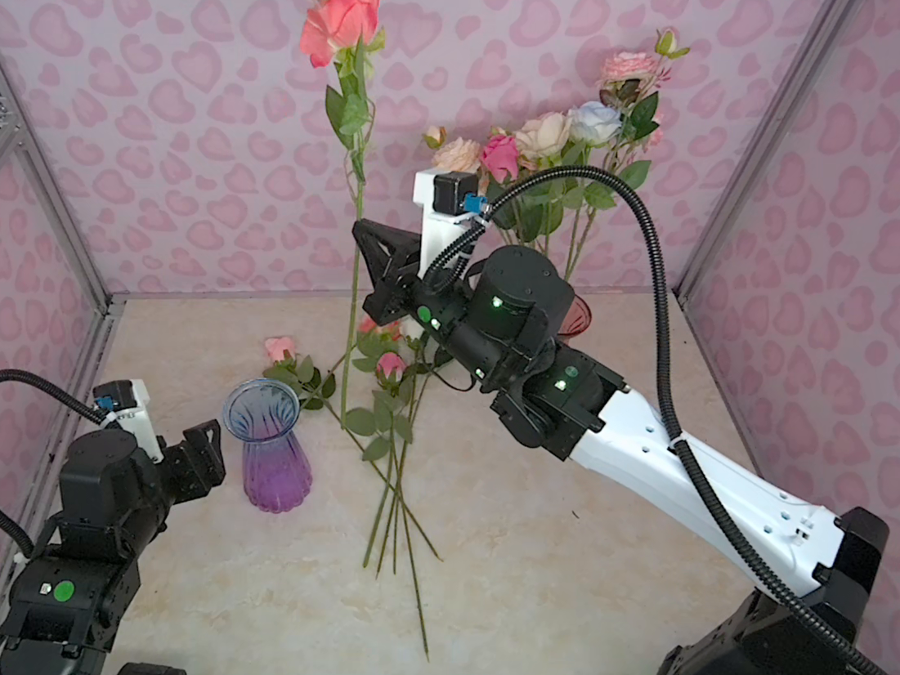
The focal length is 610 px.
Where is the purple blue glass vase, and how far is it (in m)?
(261, 413), 0.850 m
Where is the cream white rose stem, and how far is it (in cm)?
(541, 137), 79.9 cm
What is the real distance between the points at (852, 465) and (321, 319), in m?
0.870
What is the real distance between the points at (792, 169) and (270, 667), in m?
1.081
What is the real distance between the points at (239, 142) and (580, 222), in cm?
56.1
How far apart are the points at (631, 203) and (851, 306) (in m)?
0.597
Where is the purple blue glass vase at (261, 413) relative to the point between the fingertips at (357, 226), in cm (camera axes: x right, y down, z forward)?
-13.4, 21.2, 23.8
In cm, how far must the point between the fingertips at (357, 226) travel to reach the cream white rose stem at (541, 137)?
34.0
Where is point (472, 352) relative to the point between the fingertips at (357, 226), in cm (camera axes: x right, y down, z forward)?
9.9, 12.5, -8.8
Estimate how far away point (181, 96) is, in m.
0.956
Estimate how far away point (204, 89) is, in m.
0.952
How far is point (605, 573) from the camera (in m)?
0.879
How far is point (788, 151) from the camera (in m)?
0.972
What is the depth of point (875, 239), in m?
0.820
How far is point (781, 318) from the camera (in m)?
1.007
